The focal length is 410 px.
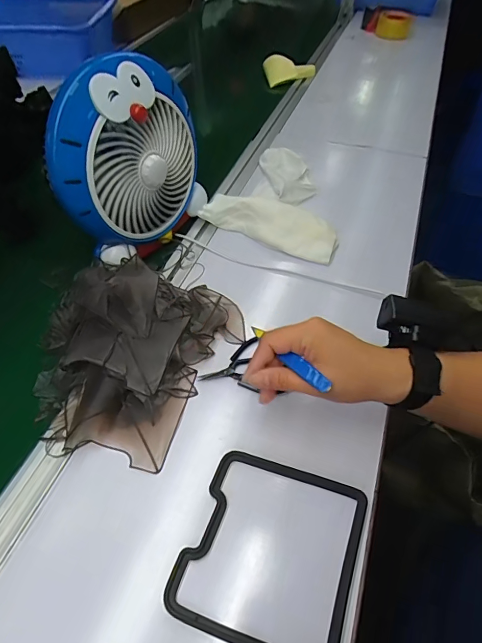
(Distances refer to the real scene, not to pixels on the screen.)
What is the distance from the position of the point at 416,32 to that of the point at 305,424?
1.396 meters

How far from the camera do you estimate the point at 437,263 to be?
4.899ft

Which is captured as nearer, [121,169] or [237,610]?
[237,610]

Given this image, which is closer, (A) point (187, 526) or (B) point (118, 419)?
(A) point (187, 526)

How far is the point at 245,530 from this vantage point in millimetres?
371

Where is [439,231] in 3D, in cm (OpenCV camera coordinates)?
(68.1, -31.0, 139.4)

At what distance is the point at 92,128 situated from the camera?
457mm

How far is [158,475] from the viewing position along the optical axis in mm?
404

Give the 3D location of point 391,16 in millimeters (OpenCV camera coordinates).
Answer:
(430, -873, 1163)

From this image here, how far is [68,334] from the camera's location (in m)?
0.498

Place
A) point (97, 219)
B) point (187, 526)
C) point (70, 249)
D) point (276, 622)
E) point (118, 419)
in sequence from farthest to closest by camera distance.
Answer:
point (70, 249)
point (97, 219)
point (118, 419)
point (187, 526)
point (276, 622)

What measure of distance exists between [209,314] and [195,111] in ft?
4.575

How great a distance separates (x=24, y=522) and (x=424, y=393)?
0.382 meters

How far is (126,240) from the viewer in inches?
21.71

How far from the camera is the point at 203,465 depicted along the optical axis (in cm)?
41.0

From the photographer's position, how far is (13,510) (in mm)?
384

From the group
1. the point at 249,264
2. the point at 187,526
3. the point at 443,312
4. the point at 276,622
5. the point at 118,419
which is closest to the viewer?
the point at 276,622

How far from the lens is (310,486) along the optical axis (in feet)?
1.301

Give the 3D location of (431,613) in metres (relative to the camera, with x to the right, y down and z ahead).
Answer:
(0.156, 0.239, 0.332)

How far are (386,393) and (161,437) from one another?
23.1cm

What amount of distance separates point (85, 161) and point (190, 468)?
358 millimetres

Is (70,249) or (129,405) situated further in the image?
(70,249)

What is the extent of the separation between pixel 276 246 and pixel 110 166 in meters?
0.252
